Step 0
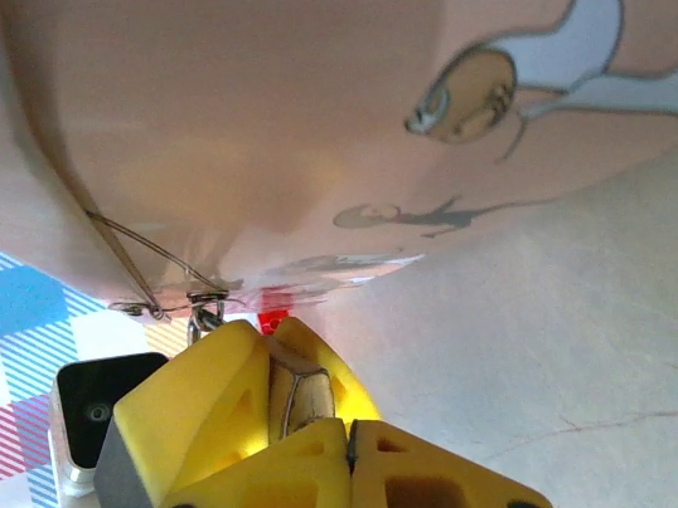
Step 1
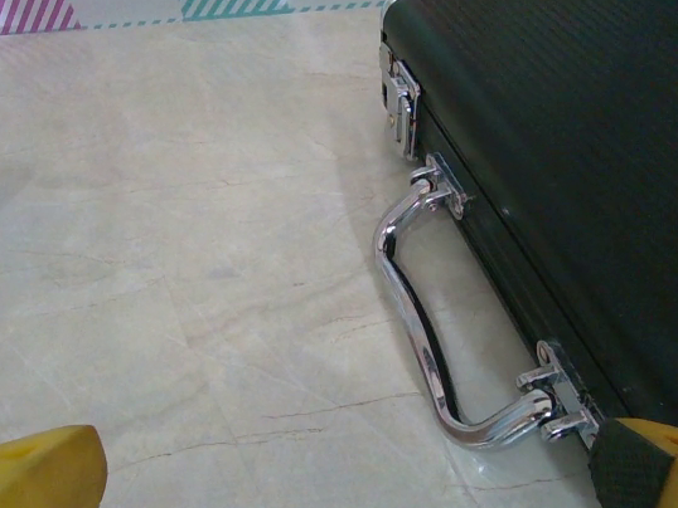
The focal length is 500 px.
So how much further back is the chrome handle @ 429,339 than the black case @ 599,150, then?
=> Along the depth axis, the chrome handle @ 429,339 lies beyond the black case @ 599,150 by 3.2 cm.
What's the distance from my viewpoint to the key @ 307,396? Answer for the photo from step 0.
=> In camera coordinates, the key @ 307,396 has a depth of 10.1 cm.
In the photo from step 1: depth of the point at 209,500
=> Relative to the camera, the point at 209,500 sits at a depth of 15.5 cm.
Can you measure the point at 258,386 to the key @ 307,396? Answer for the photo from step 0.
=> The vector from the point at 258,386 to the key @ 307,396 has a length of 1.0 cm.
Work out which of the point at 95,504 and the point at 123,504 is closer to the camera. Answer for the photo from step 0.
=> Of the point at 95,504 and the point at 123,504, the one in front from the camera's view is the point at 123,504.
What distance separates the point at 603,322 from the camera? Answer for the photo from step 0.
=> The image puts the point at 603,322 at a depth of 12.5 cm.
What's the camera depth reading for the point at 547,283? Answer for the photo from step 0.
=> Looking through the camera, the point at 547,283 is about 14.1 cm away.
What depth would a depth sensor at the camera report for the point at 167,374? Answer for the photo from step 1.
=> The camera's distance to the point at 167,374 comes out to 18.6 cm.
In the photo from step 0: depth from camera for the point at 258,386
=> The distance between the lens and the point at 258,386 is 10.2 cm.
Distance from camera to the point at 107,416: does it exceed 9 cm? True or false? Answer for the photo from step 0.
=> True
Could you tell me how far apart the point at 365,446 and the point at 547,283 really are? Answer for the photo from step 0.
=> The vector from the point at 365,446 to the point at 547,283 has a length of 8.6 cm.
